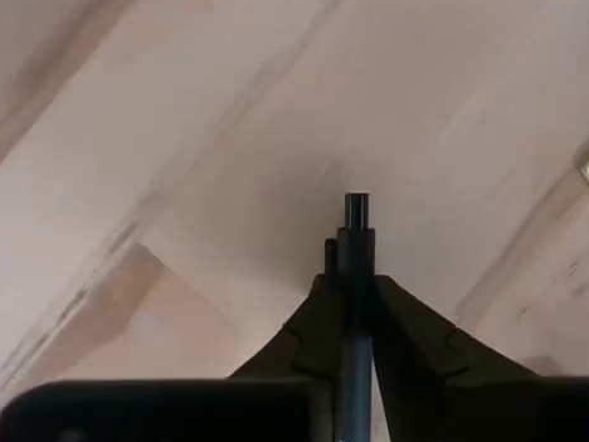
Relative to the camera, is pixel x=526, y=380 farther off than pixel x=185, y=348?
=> No.
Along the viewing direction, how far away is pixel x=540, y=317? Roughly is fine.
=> 9 cm.
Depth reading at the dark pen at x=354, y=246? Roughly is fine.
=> 9 cm.
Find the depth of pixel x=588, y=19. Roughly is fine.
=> 8 cm.
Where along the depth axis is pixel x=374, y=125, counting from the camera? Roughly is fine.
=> 9 cm.
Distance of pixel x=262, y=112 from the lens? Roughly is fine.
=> 9 cm.
